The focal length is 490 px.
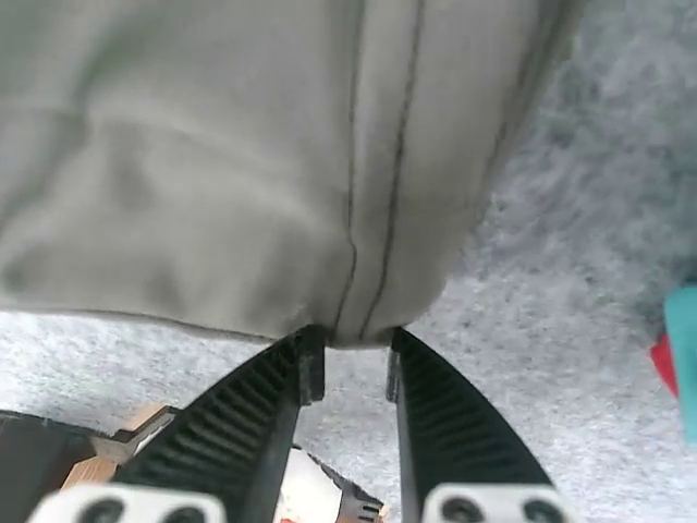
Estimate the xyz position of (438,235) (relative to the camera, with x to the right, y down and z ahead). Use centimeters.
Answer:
(1.9, -0.6, 12.0)

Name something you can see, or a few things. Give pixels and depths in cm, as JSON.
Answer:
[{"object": "olive shirt", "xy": [272, 162], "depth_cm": 11.5}]

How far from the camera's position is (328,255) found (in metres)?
0.131

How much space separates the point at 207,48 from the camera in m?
0.099

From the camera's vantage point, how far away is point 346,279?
5.33 inches

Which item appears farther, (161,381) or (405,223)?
(161,381)

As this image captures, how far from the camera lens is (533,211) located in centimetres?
11.7

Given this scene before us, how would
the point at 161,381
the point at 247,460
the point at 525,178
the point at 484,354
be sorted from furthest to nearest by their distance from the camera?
the point at 161,381, the point at 484,354, the point at 525,178, the point at 247,460

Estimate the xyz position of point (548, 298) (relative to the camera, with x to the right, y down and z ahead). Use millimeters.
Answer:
(52, 10, 136)

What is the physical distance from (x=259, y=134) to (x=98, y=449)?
0.833 ft

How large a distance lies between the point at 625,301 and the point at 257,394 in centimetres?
9.8

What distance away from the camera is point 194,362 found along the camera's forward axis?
0.194 m

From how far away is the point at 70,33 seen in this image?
0.101 metres

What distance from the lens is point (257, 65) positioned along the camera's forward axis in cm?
10.0

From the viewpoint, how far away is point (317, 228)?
0.126 m

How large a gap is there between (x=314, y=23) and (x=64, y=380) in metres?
0.212

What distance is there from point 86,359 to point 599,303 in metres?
0.198

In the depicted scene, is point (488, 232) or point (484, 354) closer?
point (488, 232)
